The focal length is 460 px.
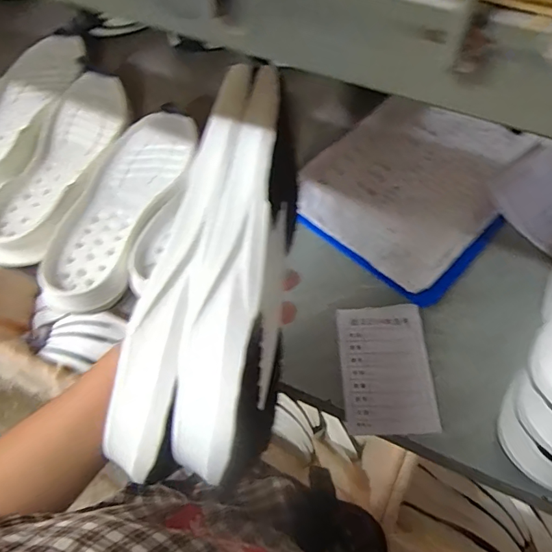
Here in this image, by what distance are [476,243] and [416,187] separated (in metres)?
0.10

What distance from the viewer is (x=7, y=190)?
1.815 feet

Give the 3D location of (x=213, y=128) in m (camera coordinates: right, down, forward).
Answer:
(-0.039, -0.092, 0.291)

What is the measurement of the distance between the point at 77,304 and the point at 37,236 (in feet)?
0.34

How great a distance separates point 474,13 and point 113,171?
53.3 cm

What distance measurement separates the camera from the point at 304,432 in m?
1.12

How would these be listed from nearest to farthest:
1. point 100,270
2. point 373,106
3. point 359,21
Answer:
point 359,21, point 100,270, point 373,106

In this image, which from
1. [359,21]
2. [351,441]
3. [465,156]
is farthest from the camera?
[351,441]

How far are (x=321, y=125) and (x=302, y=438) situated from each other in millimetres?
776

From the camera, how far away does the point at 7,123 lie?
2.003ft

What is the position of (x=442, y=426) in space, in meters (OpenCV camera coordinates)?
(0.153, 0.139, 0.421)

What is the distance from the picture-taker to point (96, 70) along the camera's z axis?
2.166ft

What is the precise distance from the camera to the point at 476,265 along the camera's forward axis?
49.8 cm

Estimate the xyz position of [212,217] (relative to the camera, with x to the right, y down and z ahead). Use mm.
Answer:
(-38, -35, 280)

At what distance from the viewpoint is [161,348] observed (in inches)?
10.57

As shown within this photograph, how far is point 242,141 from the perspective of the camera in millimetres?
280

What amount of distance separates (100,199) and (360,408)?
14.78 inches

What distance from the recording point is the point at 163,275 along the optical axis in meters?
0.28

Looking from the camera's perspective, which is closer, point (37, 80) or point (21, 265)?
point (21, 265)

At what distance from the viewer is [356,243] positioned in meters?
0.51

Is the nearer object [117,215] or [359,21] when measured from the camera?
[359,21]

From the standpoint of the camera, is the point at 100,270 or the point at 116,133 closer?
the point at 100,270

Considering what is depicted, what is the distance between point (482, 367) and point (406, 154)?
0.28 m
